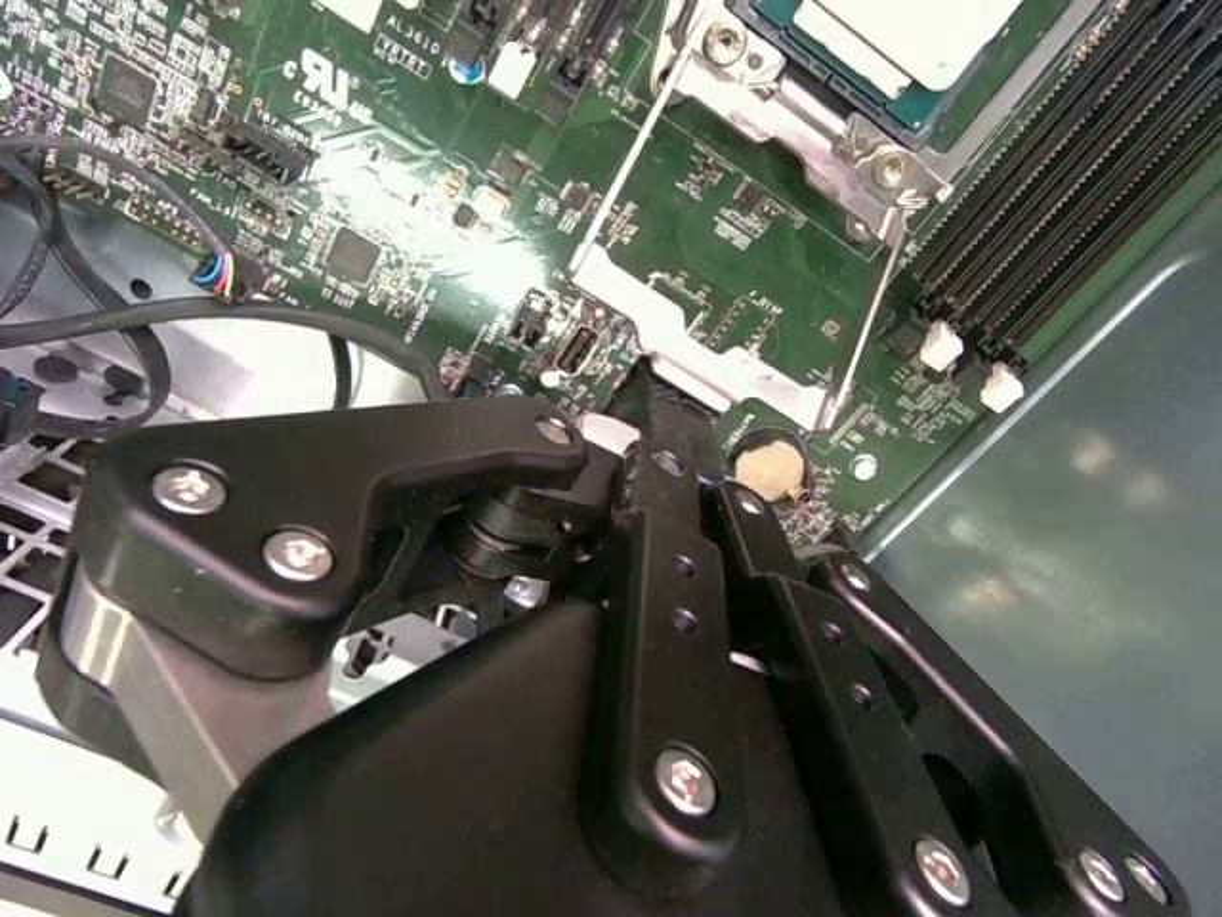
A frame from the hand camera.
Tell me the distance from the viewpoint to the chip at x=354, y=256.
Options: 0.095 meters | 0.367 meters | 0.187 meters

0.187 meters

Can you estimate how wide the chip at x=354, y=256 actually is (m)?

0.011 meters

